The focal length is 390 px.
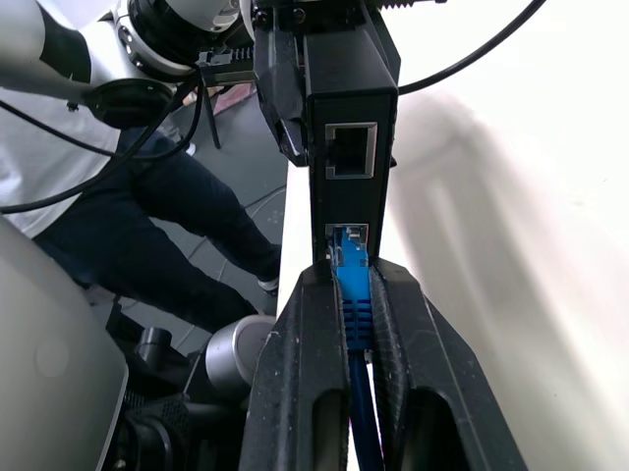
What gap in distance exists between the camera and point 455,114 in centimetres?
27.2

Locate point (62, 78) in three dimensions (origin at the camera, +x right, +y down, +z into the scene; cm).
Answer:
(-15.7, -10.1, 24.4)

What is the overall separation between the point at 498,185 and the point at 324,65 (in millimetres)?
167

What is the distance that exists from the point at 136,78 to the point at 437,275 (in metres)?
0.233

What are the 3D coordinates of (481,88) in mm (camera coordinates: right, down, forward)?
(122, -105, 274)

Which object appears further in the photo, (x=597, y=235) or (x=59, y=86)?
(x=59, y=86)

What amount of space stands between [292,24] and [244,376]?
1.103 ft

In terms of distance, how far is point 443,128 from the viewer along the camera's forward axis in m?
0.270

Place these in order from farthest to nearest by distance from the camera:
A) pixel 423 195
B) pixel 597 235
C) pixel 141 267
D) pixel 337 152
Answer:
pixel 141 267, pixel 423 195, pixel 597 235, pixel 337 152

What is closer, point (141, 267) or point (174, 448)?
point (174, 448)

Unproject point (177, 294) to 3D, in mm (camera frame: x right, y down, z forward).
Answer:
(-287, 130, 841)

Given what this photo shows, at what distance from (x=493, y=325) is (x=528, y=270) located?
0.032 metres

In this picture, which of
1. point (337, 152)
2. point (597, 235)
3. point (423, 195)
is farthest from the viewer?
point (423, 195)

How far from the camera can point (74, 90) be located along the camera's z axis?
0.255 m

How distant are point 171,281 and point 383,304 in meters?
0.810

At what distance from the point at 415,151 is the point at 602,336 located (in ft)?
0.521

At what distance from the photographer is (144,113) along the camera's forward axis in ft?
0.914

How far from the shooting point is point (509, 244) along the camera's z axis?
0.195 meters

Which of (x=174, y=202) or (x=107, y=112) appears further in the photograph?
(x=174, y=202)

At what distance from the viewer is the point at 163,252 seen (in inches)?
31.35

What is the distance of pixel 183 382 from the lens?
0.404m

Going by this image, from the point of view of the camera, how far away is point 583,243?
178 millimetres

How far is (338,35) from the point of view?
10.0cm
